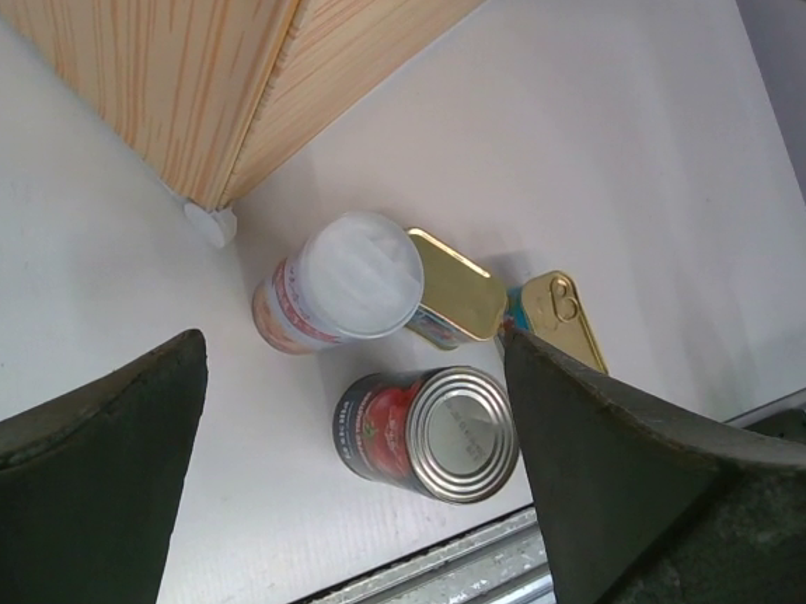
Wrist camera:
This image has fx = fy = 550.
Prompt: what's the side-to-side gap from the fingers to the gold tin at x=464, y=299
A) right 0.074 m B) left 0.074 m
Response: A

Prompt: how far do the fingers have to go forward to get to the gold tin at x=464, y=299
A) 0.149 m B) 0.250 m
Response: A

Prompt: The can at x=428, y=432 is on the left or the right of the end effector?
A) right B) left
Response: A

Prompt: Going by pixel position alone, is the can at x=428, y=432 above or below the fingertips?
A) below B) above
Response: A

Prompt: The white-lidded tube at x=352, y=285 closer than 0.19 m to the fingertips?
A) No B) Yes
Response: B

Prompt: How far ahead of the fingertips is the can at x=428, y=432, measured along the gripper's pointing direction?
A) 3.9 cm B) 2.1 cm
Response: A

